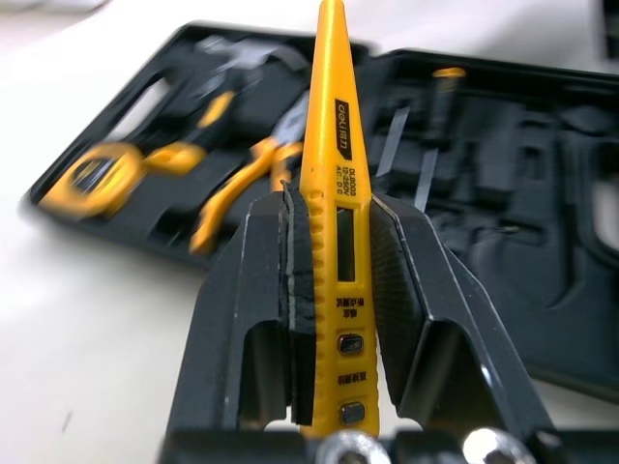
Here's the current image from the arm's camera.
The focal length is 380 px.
Which is nearest the camera out of the surface at [509, 200] and the surface at [326, 317]?

The surface at [326, 317]

Which is nearest the camera out of the surface at [468, 286] and the tester pen at [333, 193]?

The surface at [468, 286]

Which is nearest the camera out of the surface at [177, 157] and the surface at [506, 246]?

The surface at [506, 246]

How far is the surface at [459, 292] from where the picture was taken? Measure in millimetres.

61 mm

how far is it the surface at [177, 157] to the tester pen at [333, 193]
Measure in millimetres.

194 mm

If I'm looking through this camera, how far away is the surface at [316, 265]? Measure in millimetres.

78 mm

